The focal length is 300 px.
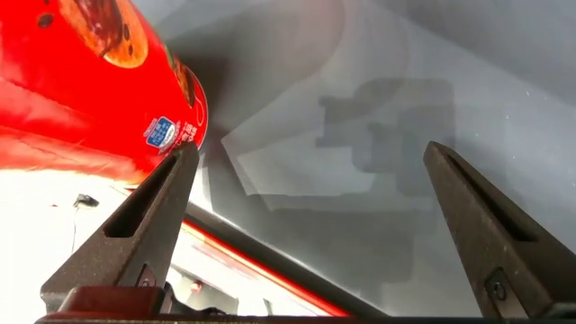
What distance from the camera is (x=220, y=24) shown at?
0.502ft

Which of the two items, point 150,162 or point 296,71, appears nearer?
point 150,162

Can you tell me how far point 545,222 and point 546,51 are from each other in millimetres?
91

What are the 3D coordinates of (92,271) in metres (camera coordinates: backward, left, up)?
(-0.066, 0.044, -0.024)

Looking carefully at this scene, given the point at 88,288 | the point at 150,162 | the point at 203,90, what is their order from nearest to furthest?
1. the point at 88,288
2. the point at 150,162
3. the point at 203,90

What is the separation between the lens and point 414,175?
0.146 m

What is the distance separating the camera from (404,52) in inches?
6.08

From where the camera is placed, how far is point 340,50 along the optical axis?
0.503 ft

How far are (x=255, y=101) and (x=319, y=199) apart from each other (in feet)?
0.192

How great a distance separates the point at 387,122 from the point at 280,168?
0.059m

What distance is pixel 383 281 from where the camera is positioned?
0.138 metres

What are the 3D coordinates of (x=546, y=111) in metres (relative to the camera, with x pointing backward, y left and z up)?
(-0.153, -0.135, 0.027)

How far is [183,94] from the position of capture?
123 mm

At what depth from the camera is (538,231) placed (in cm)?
7.8

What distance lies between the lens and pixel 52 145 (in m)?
0.077

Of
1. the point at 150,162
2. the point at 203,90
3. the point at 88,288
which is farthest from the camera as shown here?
the point at 203,90

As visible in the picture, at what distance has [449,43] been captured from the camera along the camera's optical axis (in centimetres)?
15.6

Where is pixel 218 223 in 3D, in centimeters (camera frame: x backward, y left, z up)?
(-14.1, 3.3, -2.9)

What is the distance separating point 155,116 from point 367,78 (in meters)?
0.103

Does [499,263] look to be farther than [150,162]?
No

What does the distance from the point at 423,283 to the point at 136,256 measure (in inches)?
4.95
